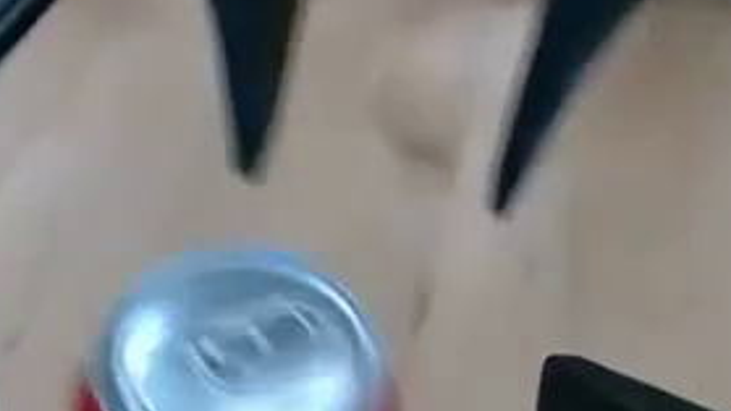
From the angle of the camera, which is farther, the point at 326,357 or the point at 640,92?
the point at 640,92

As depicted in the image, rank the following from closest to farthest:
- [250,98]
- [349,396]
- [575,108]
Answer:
[349,396]
[250,98]
[575,108]

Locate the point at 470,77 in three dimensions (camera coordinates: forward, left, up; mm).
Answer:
(442, -49, 62)

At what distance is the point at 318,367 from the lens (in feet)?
0.509

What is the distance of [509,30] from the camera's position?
1.567ft

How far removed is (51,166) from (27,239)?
45 mm

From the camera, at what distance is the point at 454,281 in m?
0.340

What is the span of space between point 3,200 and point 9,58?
4.22 inches

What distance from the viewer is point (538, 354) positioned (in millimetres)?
320

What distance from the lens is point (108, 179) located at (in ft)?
1.166

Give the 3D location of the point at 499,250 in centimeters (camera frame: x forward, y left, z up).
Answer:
(35.6, -5.1, -1.8)

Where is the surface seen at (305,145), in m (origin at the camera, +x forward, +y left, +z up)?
(0.388, 0.028, 0.027)

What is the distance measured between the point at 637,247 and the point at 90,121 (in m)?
0.240

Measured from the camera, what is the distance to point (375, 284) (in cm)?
33.3

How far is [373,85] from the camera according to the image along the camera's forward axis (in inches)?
16.83

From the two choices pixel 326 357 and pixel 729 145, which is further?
pixel 729 145

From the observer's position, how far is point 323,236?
0.348 m

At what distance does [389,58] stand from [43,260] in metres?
0.210

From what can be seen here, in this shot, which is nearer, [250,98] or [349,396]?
[349,396]

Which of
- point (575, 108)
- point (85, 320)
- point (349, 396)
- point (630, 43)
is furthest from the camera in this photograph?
point (630, 43)

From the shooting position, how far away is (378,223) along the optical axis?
357mm

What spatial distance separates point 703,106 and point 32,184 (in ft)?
1.036

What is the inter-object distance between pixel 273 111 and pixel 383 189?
137 mm
